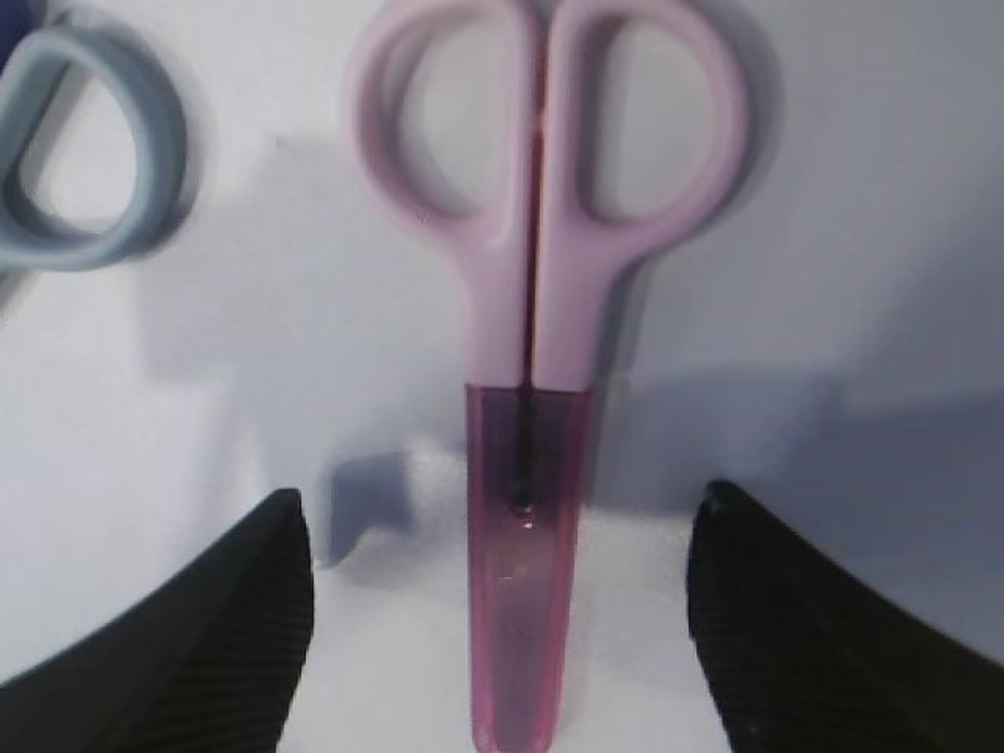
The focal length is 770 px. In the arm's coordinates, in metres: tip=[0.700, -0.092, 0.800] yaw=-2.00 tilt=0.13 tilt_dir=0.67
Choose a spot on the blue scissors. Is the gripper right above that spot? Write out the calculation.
Blue scissors: at (40, 55)
Where the gripper would land: (496, 508)
Gap right in the picture: about -0.063 m
Gap up in the picture: about 0.067 m
Picture right, in the arm's axes = (cos(yaw), sin(yaw)) = (cos(-2.00), sin(-2.00)) = (-0.416, -0.909)
Picture up, in the arm's axes = (-sin(yaw), cos(yaw)) = (0.909, -0.416)
Move = gap right * picture right + gap up * picture up = -0.063 * (-0.416, -0.909) + 0.067 * (0.909, -0.416) = (0.087, 0.029) m
New position = tip + move = (0.700, -0.092) + (0.087, 0.029) = (0.787, -0.063) m
Length of the move = sqrt(0.087^2 + 0.029^2) = 0.092 m
Lined up (within 0.02 m)? 0.092 >= 0.02, so no
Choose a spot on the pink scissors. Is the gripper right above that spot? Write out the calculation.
Pink scissors: at (538, 262)
Where the gripper would land: (496, 508)
Gap right in the picture: about 0.006 m
Gap up in the picture: about 0.040 m
Picture right, in the arm's axes = (cos(yaw), sin(yaw)) = (cos(-2.00), sin(-2.00)) = (-0.416, -0.909)
Picture up, in the arm's axes = (-sin(yaw), cos(yaw)) = (0.909, -0.416)
Move = gap right * picture right + gap up * picture up = 0.006 * (-0.416, -0.909) + 0.040 * (0.909, -0.416) = (0.034, -0.022) m
New position = tip + move = (0.700, -0.092) + (0.034, -0.022) = (0.734, -0.114) m
Length of the move = sqrt(0.034^2 + (-0.022)^2) = 0.040 m
Lined up (within 0.02 m)? 0.040 >= 0.02, so no
